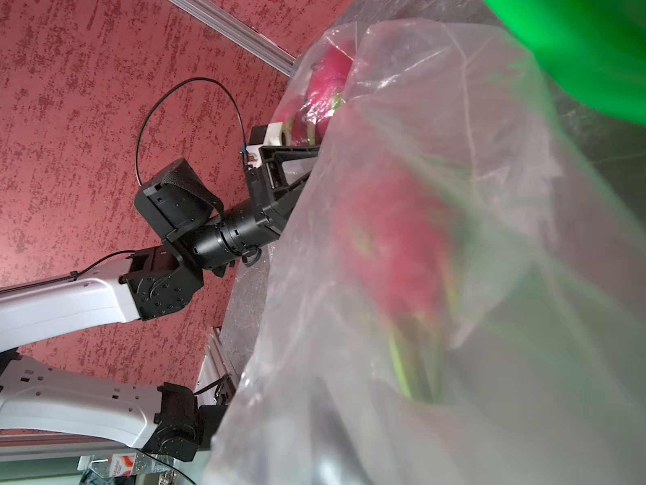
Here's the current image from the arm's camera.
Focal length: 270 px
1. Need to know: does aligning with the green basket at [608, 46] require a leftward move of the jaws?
No.
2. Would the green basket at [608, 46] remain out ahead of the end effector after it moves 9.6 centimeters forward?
No.
